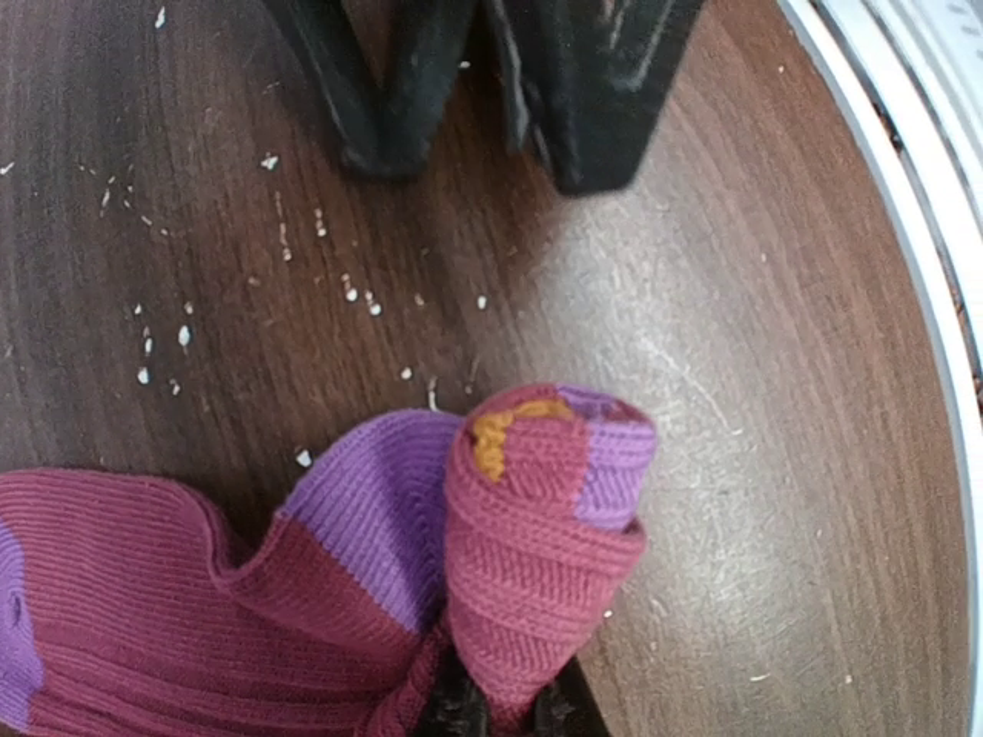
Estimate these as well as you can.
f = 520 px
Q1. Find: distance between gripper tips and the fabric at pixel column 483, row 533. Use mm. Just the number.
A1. 47

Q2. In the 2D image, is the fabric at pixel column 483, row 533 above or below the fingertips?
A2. above

